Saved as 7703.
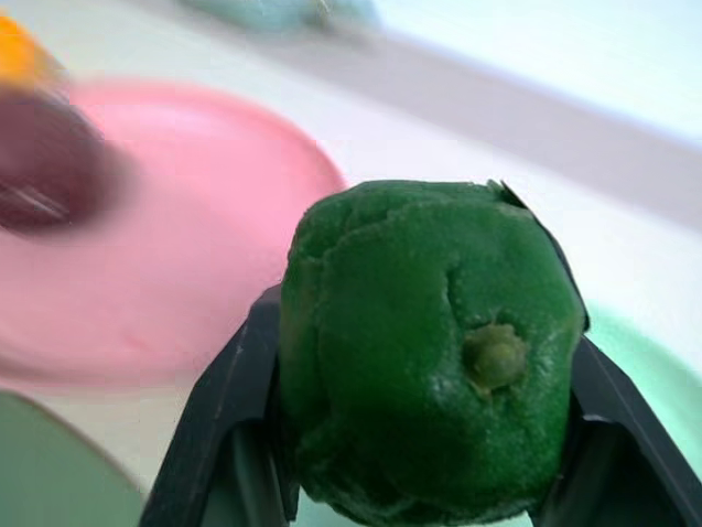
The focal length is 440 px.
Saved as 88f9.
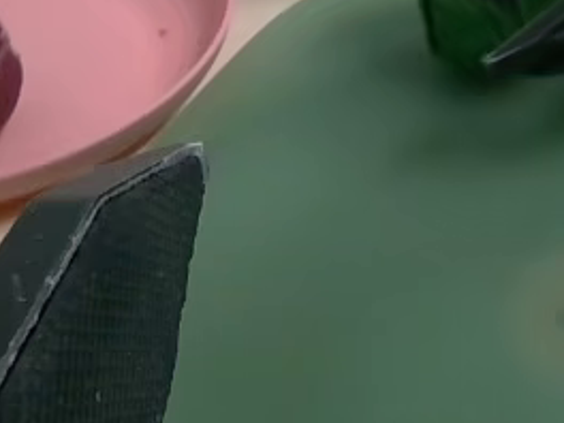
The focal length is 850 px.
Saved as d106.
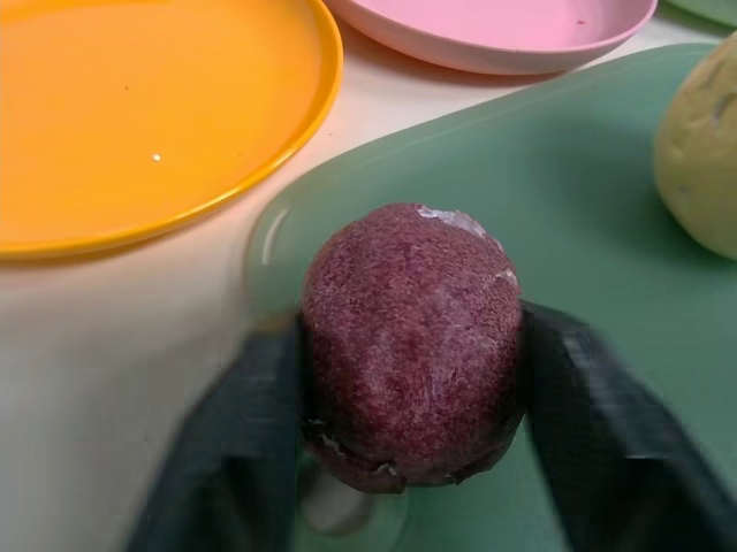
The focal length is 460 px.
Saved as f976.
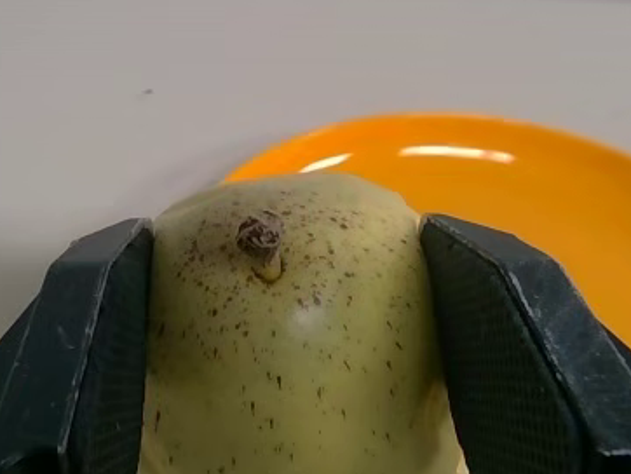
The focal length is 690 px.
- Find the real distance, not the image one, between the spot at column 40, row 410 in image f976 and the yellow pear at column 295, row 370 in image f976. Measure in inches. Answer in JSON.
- {"estimate_in": 1.3}
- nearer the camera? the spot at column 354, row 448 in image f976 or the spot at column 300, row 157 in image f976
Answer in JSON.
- {"estimate": "spot at column 354, row 448 in image f976"}
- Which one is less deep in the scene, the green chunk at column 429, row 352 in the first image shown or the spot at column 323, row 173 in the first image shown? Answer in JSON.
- {"estimate": "green chunk at column 429, row 352 in the first image shown"}
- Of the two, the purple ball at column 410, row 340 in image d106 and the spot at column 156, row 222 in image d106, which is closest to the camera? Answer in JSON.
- {"estimate": "purple ball at column 410, row 340 in image d106"}
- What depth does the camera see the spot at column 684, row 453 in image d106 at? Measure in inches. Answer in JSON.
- {"estimate_in": 2.4}
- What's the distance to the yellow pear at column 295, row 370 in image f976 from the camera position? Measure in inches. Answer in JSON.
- {"estimate_in": 3.4}
